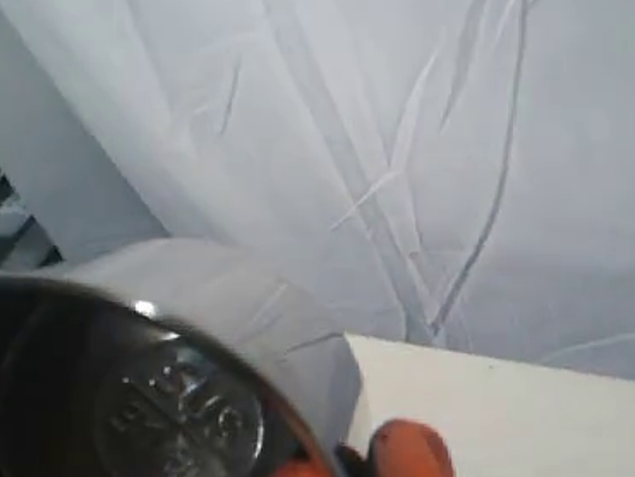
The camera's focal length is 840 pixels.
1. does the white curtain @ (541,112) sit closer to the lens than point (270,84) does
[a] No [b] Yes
b
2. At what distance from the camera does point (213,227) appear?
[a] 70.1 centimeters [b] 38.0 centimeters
a
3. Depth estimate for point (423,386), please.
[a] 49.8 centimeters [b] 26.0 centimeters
a
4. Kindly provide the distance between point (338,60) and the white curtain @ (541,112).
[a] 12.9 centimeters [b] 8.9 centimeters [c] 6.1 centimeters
a
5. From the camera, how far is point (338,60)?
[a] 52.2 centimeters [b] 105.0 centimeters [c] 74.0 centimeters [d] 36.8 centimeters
a
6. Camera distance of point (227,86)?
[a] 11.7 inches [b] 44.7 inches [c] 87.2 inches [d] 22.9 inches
d
